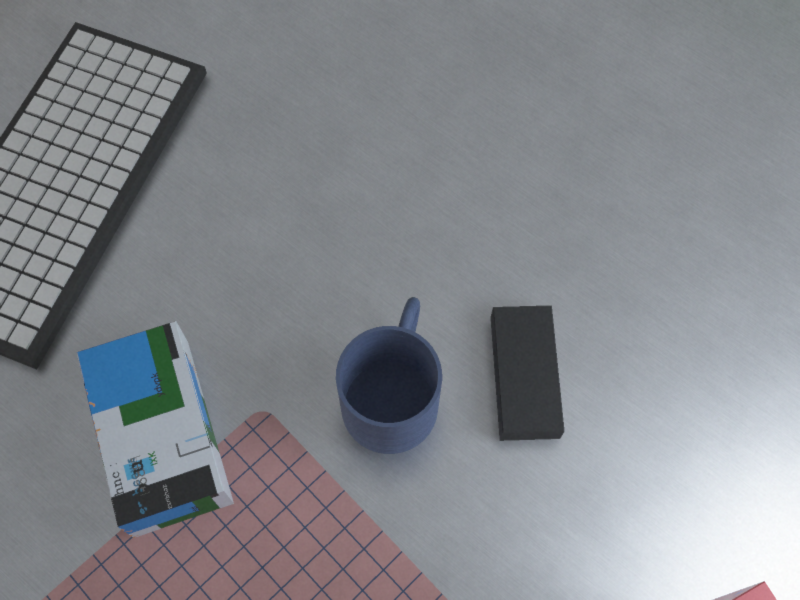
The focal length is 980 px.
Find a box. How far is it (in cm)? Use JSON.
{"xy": [526, 373], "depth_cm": 74.5}
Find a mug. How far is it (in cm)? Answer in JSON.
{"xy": [390, 385], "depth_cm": 76.1}
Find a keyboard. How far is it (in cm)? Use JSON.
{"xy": [78, 173], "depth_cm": 81.9}
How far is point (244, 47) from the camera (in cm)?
89.0
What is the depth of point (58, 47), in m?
0.89
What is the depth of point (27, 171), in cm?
81.9
